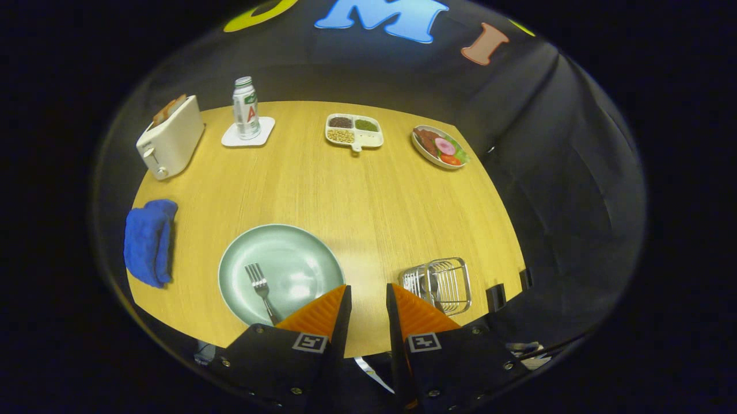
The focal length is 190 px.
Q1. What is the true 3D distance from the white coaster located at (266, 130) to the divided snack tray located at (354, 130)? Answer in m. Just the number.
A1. 0.25

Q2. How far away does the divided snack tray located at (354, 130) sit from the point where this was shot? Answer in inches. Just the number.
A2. 19

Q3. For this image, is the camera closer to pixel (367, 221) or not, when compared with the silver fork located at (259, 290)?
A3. No.

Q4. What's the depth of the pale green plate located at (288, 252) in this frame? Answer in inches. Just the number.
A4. 10

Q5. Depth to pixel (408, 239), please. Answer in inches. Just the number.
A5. 14

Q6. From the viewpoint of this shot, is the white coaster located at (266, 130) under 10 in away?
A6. No.

